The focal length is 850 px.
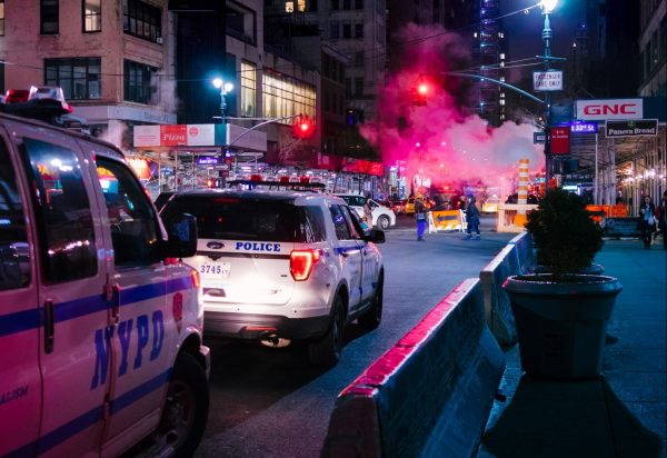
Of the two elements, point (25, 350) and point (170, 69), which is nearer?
point (25, 350)

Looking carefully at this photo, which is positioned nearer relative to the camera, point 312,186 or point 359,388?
point 359,388

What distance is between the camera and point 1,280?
3.26m

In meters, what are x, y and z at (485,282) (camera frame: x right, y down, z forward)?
(1.63, 0.58, 9.13)

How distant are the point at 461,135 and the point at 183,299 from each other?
7104cm

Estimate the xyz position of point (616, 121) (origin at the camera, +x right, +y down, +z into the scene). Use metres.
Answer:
(10.44, -3.96, 31.42)

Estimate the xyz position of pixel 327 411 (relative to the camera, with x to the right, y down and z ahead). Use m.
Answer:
(-0.05, 1.48, 6.89)

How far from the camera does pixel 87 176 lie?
420 cm

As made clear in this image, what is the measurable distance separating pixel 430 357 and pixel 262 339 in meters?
3.91

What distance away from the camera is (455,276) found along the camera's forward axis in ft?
60.2

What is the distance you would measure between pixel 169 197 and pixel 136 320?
4476mm

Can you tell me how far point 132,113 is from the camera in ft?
151

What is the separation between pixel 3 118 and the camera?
3.53 metres

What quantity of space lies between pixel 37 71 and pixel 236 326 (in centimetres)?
4170

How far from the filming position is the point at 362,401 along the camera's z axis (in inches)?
123

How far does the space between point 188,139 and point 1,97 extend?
35997 mm

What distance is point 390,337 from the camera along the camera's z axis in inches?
415

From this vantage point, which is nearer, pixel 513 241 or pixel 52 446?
pixel 52 446

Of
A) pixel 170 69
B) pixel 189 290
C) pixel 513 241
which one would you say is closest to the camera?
pixel 189 290

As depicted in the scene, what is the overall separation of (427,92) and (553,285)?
2242cm

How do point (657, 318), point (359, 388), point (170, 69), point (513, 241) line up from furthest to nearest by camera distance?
point (170, 69), point (513, 241), point (657, 318), point (359, 388)

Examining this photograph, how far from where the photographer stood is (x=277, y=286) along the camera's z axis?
816 cm

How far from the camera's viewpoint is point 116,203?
15.8ft
